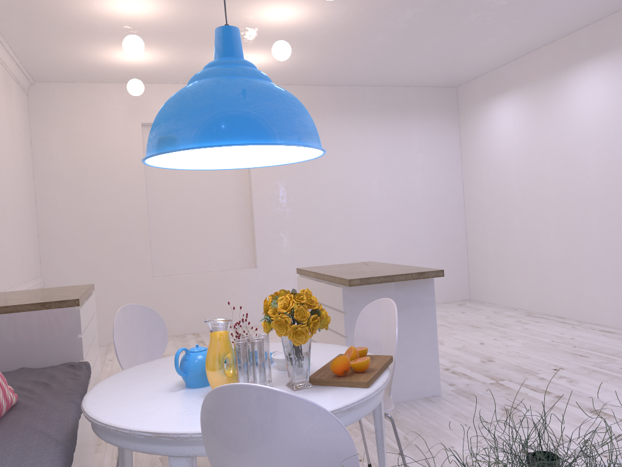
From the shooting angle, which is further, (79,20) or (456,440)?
(79,20)

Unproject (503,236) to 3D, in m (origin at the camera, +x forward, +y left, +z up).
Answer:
(6.67, -2.39, -0.04)

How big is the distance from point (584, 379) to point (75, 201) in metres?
5.20

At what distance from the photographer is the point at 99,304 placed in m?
6.03

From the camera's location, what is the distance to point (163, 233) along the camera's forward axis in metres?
6.38

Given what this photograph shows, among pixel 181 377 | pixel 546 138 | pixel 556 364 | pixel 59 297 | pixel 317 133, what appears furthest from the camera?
pixel 546 138

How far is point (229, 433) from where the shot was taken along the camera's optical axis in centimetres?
127

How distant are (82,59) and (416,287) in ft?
12.9

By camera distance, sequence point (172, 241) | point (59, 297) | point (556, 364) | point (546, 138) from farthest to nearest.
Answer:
1. point (172, 241)
2. point (546, 138)
3. point (556, 364)
4. point (59, 297)

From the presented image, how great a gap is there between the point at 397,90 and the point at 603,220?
3.11 meters

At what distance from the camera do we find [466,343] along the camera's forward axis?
4.93m

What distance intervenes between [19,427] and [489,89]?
20.6 feet

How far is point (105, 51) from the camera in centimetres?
506

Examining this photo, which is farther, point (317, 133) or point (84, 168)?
point (84, 168)

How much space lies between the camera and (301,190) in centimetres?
674

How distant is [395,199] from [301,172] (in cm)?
133

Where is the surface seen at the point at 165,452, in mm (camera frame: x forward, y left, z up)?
(1559, 421, -632)

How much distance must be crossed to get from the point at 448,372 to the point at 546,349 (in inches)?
41.4

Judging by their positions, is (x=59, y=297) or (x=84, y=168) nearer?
(x=59, y=297)

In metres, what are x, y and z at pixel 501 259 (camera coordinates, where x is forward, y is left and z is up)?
(6.75, -2.39, -0.33)

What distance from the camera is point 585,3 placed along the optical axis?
4656 millimetres

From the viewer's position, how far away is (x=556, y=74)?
18.6ft

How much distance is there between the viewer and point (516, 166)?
637 cm
